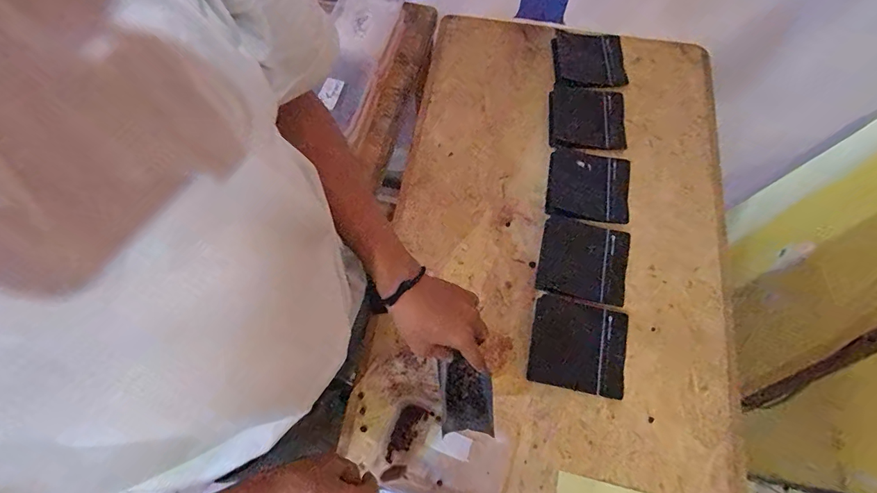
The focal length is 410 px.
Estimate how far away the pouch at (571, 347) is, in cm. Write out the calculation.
Opposite edges: (530, 335), (625, 356)
Actual span: about 15.3 cm
Span in the image = sqrt((625 - 530)^2 + (356 - 335)^2) = 97 px
Depth = focal length * actual span / span in the image = 410 * 15.3 / 97 = 64.7 cm
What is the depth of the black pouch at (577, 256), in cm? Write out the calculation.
Opposite edges: (539, 252), (626, 268)
Actual span: about 15.0 cm
Span in the image = sqrt((626 - 539)^2 + (268 - 252)^2) = 88 px
Depth = focal length * actual span / span in the image = 410 * 15.0 / 88 = 69.9 cm
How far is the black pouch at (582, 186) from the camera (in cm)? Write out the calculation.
Opposite edges: (547, 186), (629, 186)
Actual span: about 15.1 cm
Span in the image = 629 - 547 = 82 px
Depth = focal length * actual span / span in the image = 410 * 15.1 / 82 = 75.5 cm
